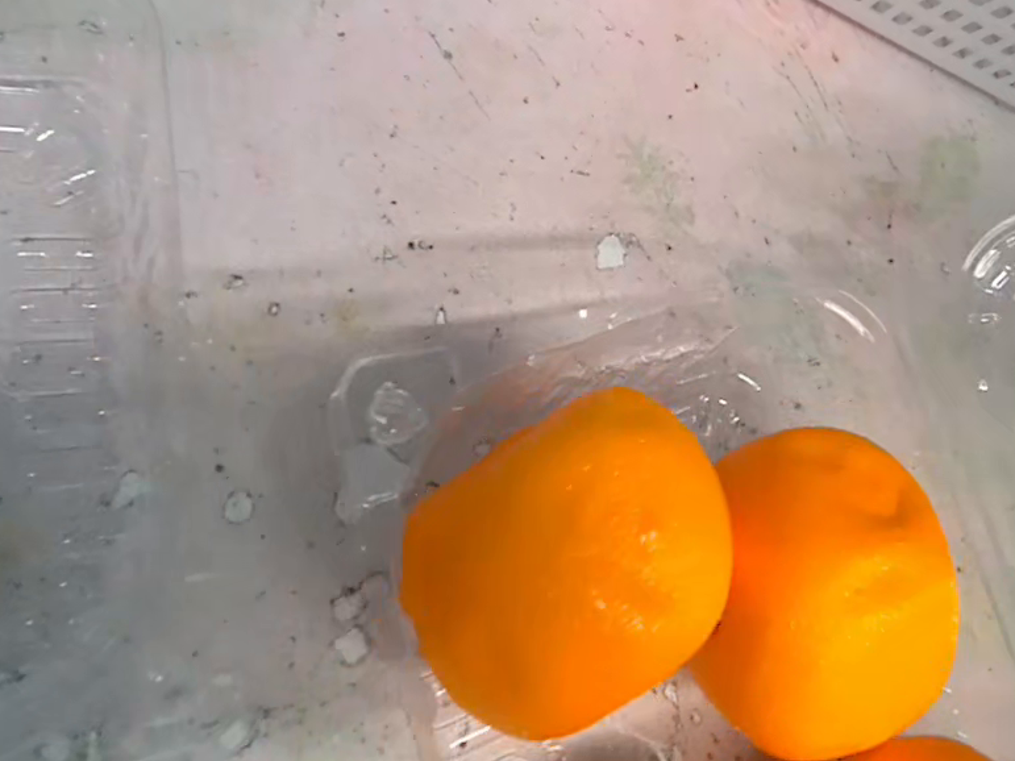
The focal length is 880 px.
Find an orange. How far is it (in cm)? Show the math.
Position in the image: (569, 552)
Endpoints: (424, 658), (717, 479)
Size in the image = sqrt((717 - 424)**2 + (658 - 479)**2) = 343 px
True size ~ 7.0 cm
Depth = focal length * true size / size in the image = 880 * 7.0 / 343 = 18.0 cm
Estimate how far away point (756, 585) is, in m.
0.201
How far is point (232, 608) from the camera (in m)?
0.203
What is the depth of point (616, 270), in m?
0.272
